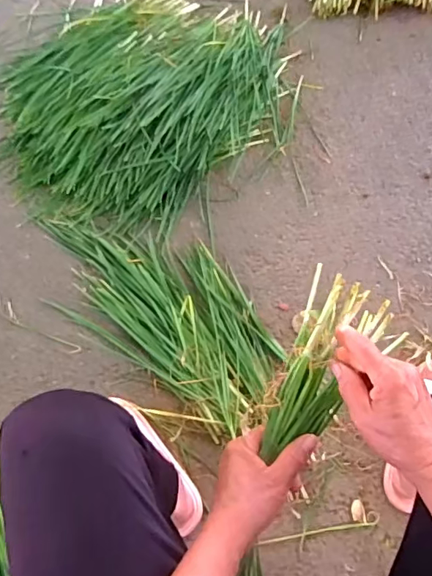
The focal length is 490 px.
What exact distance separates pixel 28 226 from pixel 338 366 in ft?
2.475

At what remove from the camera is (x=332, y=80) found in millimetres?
1086

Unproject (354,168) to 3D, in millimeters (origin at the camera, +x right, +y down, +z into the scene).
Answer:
(286, -246, 992)

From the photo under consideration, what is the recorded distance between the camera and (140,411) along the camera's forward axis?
2.745 feet

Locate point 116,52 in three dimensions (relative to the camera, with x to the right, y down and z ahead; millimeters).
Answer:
(-210, -500, 1042)

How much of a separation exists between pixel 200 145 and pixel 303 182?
8.67 inches

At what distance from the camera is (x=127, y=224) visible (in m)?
0.969

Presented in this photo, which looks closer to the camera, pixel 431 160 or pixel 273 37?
pixel 431 160

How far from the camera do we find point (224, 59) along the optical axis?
103.1cm

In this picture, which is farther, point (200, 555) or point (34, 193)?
point (34, 193)

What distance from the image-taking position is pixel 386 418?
0.385m

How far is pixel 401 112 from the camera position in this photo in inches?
40.85

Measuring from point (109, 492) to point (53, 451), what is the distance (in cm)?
5.4

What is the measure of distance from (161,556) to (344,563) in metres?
0.464

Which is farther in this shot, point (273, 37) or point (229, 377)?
point (273, 37)

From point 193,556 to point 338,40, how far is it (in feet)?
3.676

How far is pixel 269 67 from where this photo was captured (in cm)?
106.9

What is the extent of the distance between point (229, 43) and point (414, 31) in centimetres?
46.2

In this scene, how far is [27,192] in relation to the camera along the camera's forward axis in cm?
101.3

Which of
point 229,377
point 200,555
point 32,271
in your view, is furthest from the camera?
point 32,271

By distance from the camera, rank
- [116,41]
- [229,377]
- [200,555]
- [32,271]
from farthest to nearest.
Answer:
[116,41] → [32,271] → [229,377] → [200,555]

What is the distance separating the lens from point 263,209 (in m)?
0.972

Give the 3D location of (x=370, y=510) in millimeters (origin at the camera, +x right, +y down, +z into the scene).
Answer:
(242, 346, 772)
